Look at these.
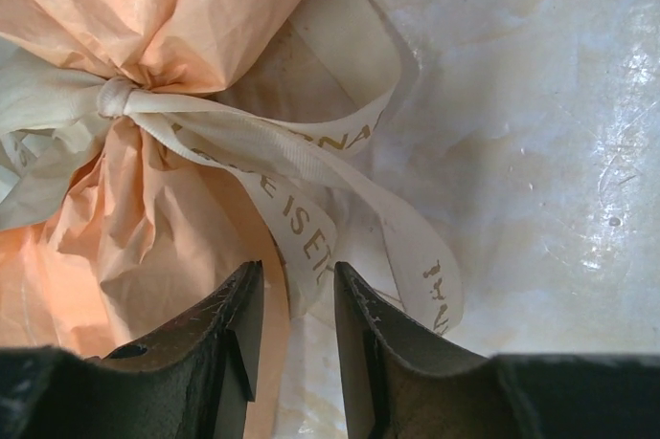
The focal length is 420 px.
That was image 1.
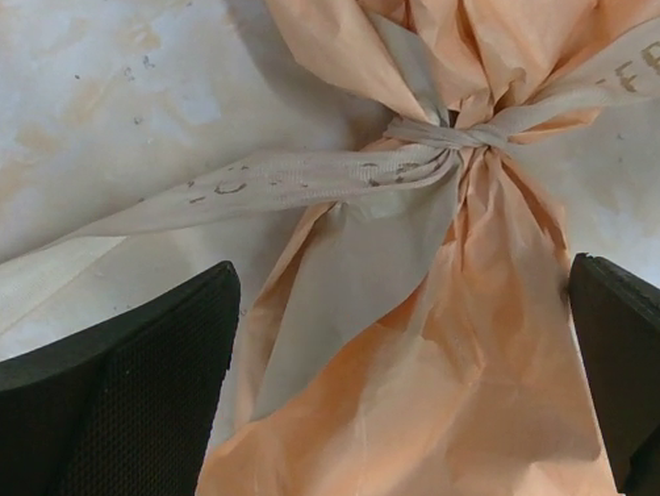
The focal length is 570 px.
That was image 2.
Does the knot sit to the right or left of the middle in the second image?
right
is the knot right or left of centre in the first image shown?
left
